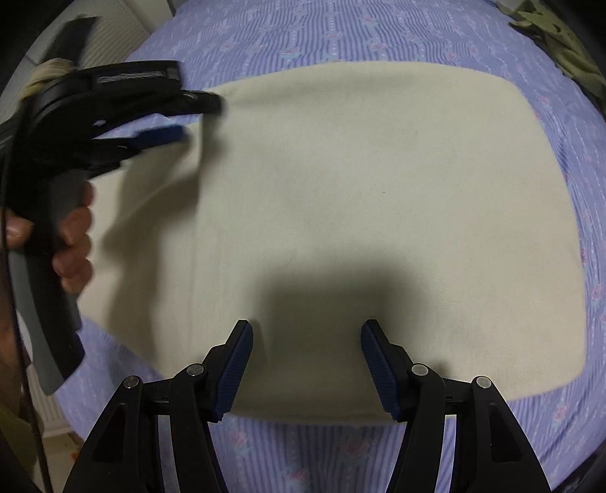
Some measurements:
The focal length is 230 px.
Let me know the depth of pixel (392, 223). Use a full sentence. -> The camera sees pixel (392, 223) at a depth of 13.3 cm.
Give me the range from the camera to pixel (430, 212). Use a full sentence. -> Pixel (430, 212) is at a depth of 12.9 cm.
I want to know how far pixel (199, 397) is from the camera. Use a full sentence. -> The distance between the lens and pixel (199, 397) is 6.6 cm.
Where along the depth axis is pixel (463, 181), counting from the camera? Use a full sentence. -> The distance between the camera and pixel (463, 181) comes out to 12.5 cm.
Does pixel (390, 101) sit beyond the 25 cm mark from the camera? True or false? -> False
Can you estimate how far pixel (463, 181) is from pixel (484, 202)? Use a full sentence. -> In the real scene, pixel (484, 202) and pixel (463, 181) are separated by 2.1 cm, point to point.
